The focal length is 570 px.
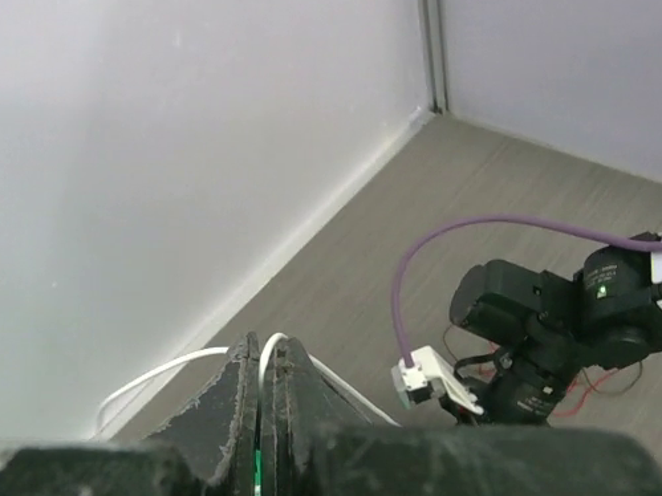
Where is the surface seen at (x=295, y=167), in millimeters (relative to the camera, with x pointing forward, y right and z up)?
(881, -57, 122)

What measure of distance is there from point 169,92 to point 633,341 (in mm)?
535

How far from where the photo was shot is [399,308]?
809 millimetres

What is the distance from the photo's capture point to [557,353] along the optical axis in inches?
19.00

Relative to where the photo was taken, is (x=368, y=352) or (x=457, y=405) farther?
(x=368, y=352)

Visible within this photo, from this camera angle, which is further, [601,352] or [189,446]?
[601,352]

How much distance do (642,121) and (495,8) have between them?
0.267m

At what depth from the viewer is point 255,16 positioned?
0.715 meters

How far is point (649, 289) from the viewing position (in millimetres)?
423

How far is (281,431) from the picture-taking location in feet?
0.265

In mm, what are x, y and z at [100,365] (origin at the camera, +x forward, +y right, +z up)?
(744, -313, -159)

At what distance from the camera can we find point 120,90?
2.034 feet

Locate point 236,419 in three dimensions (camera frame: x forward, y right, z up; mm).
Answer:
(84, -14, -26)

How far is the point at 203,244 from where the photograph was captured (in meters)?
0.801

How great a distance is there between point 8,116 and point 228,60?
0.903 ft

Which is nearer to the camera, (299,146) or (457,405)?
(457,405)

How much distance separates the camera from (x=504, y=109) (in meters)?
1.008

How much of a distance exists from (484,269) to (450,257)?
13.96 inches

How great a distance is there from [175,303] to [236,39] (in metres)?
0.365

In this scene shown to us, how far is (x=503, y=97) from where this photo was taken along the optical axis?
0.994 m

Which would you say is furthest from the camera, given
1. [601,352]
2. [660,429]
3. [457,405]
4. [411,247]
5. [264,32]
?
[411,247]

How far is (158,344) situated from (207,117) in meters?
0.332

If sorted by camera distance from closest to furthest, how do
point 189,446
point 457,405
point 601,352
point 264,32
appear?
point 189,446
point 601,352
point 457,405
point 264,32
